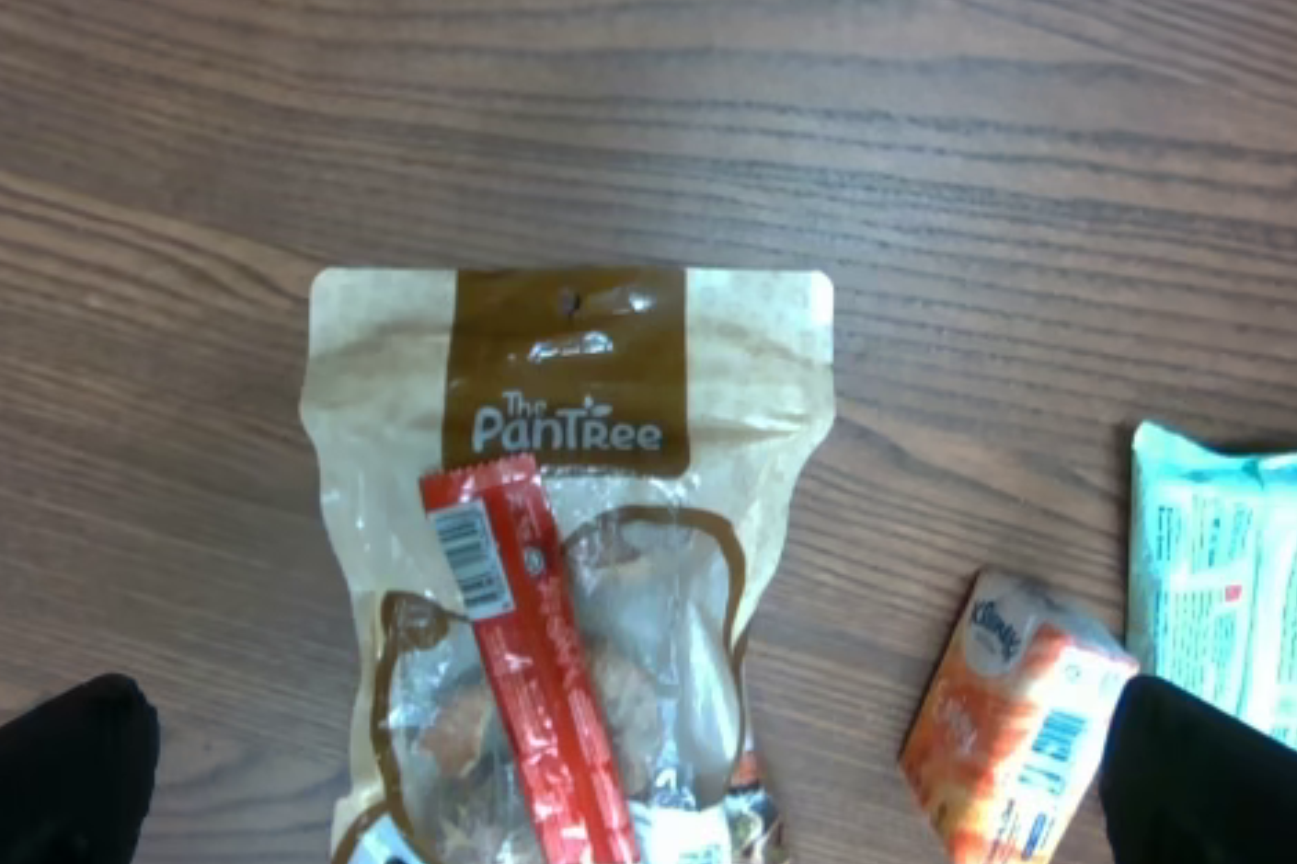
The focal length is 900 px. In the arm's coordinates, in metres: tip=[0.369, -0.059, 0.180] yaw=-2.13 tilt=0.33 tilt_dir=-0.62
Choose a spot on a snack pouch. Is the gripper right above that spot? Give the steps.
Snack pouch: pixel (556, 365)
Spot straight below the gripper: (601, 456)
Error right in the picture ≈ -0.013 m
Error up in the picture ≈ 0.025 m
Picture right, in the arm's axes = (cos(yaw), sin(yaw)) = (cos(-2.13), sin(-2.13)) = (-0.531, -0.848)
Picture up, in the arm's axes = (-sin(yaw), cos(yaw)) = (0.848, -0.531)
Move = error right · picture right + error up · picture up = -0.013 · (-0.531, -0.848) + 0.025 · (0.848, -0.531) = (0.028, -0.002) m
Goal = tip + move = (0.369, -0.059) + (0.028, -0.002) = (0.397, -0.061) m
Length of the move = √(0.028² + (-0.002)²) = 0.028 m
Lined up (within 0.02 m)? 0.028 ≥ 0.02, so no
